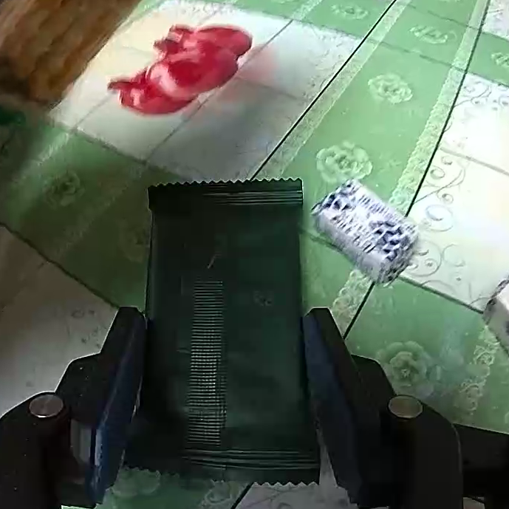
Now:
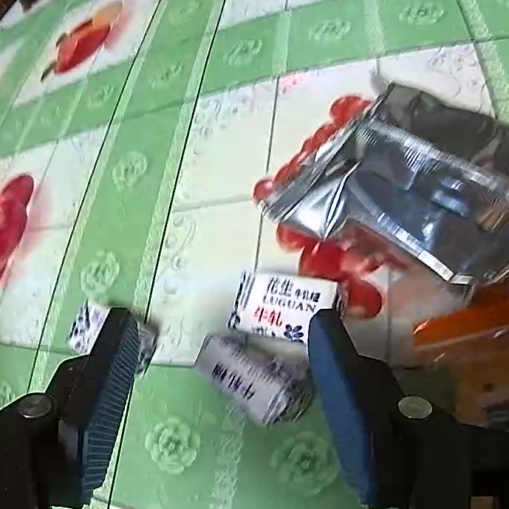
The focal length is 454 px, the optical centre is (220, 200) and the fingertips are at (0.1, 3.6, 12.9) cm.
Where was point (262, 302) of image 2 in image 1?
out of view
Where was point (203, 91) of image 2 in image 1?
[472, 69]
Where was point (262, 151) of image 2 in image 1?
out of view
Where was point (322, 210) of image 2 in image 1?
out of view
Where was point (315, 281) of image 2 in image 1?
out of view
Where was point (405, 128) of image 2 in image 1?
out of view
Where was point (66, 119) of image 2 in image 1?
[302, 8]
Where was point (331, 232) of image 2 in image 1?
out of view
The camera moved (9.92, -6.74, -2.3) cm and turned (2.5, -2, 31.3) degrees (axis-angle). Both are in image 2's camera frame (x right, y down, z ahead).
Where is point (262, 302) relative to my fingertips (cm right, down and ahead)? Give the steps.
Match in image 1: out of view, so can't triangulate
Depth by eye ≈ 13.9 cm
Right of the camera = (x − centre x) × depth ÷ focal length = (262 − 220) × 13.9 ÷ 454 = 1.3 cm
Down from the camera = (y − centre y) × depth ÷ focal length = (302 − 200) × 13.9 ÷ 454 = 3.1 cm
Offset = (right, down, depth) − fingertips = (1.3, 3.1, 13.9) − (0.1, 3.6, 12.9) = (1.2, -0.5, 1.0) cm
Between the fingers? maybe
